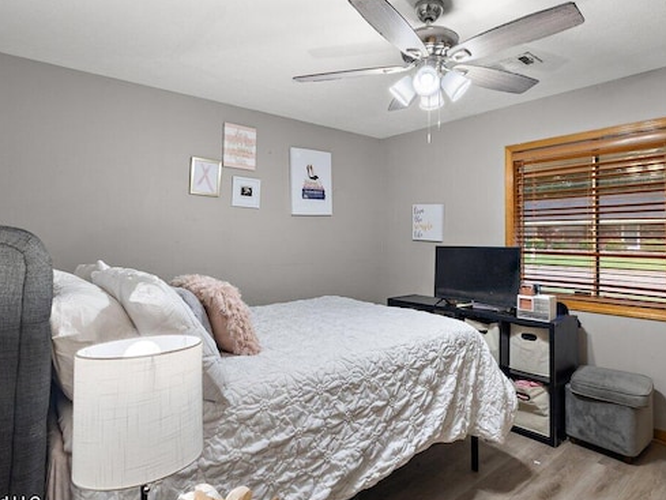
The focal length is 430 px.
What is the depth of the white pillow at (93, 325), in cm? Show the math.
Opposite edges: (72, 273), (72, 398)
Real size ≈ 37.8 cm
Size in the image = 398 - 273 = 125 px
Distance from the camera = focal length · real size / size in the image = 430 · 37.8 / 125 = 130.0 cm
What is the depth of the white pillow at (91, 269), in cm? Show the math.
Opposite edges: (73, 272), (109, 266)
Real size ≈ 19.7 cm
Size in the image = √((109 - 73)² + (272 - 266)²) = 36 px
Distance from the camera = focal length · real size / size in the image = 430 · 19.7 / 36 = 235.3 cm
